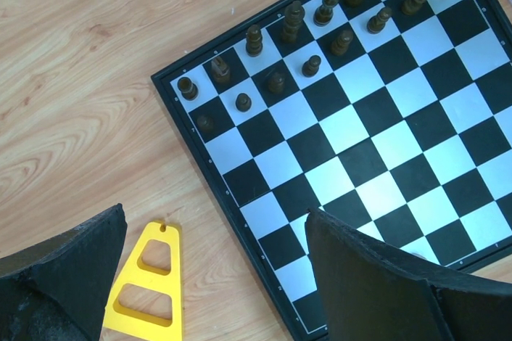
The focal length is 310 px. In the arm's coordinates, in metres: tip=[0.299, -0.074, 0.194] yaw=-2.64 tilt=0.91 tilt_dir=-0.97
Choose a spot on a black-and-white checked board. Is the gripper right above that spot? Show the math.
Black-and-white checked board: at (382, 144)
Going straight down, the gripper lands at: (234, 197)
Gap right in the image ≈ 0.140 m
Gap up in the image ≈ 0.053 m
Image right, in the arm's axes = (cos(yaw), sin(yaw)) = (cos(-2.64), sin(-2.64)) = (-0.877, -0.481)
Image up, in the arm's axes = (-sin(yaw), cos(yaw)) = (0.481, -0.877)
Move = gap right * image right + gap up * image up = 0.140 * (-0.877, -0.481) + 0.053 * (0.481, -0.877) = (-0.097, -0.114) m
Goal = tip + move = (0.299, -0.074) + (-0.097, -0.114) = (0.202, -0.188) m
Distance to move = sqrt((-0.097)^2 + (-0.114)^2) = 0.150 m
Lined up (within 0.02 m)? 0.150 >= 0.02, so no
